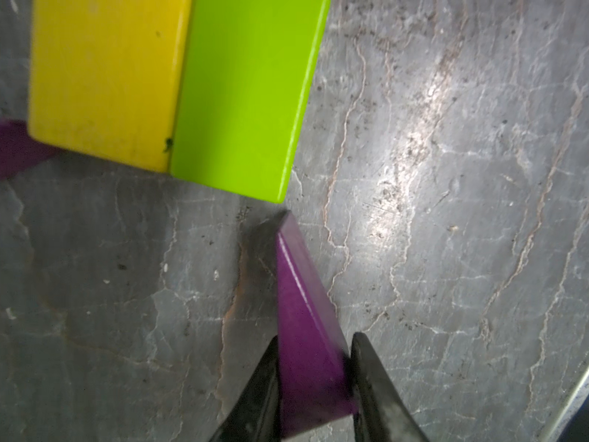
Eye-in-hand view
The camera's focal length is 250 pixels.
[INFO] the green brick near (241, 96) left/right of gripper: Left
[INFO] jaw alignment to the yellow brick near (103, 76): 4.7 cm to the left, then 8.8 cm up
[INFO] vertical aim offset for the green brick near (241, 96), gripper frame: 8.4 cm up
